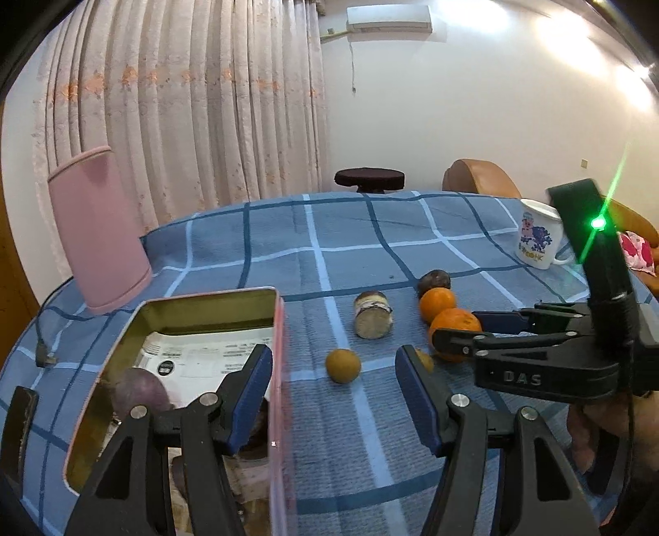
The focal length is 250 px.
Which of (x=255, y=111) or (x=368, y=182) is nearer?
(x=255, y=111)

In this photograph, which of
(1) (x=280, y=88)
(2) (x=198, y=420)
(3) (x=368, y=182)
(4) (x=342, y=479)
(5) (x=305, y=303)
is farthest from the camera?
(3) (x=368, y=182)

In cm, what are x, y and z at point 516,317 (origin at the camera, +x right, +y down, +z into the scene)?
(14.8, 2.6, 16.3)

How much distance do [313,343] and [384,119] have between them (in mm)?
2596

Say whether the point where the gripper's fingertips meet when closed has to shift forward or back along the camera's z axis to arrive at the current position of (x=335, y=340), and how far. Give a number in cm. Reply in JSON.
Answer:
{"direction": "forward", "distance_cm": 9.3}

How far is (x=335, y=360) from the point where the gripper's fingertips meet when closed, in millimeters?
53

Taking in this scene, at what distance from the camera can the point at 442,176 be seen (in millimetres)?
2251

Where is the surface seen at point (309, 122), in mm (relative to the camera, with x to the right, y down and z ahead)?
(-199, -1456, 1942)

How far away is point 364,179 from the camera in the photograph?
6.383 ft

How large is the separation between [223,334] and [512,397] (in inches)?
10.57

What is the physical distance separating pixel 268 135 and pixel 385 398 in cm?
180.7

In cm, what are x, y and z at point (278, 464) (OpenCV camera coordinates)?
(-2.5, 8.5, 9.6)

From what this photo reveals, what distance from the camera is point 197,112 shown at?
92.5 cm

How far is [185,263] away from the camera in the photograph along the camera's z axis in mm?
367

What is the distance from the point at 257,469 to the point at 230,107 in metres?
1.50

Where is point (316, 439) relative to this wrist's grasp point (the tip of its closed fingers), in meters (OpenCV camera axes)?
(-0.010, 0.069, 0.016)

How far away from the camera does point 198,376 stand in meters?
0.19

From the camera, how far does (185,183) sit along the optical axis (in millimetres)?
1014

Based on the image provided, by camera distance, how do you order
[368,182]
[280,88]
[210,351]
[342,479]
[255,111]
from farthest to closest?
[368,182] > [280,88] > [255,111] > [210,351] > [342,479]

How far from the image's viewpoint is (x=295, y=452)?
0.455 feet

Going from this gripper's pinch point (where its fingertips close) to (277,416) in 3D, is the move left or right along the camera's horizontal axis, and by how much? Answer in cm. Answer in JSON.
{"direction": "left", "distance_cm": 2.9}

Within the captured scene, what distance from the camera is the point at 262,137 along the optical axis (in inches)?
57.31

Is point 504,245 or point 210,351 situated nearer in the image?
point 210,351

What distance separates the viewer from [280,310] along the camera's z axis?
0.20m

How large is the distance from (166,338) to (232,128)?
133.2 centimetres

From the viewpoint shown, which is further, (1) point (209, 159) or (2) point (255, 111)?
(2) point (255, 111)

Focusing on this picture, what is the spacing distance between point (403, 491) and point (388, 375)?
9.4 cm
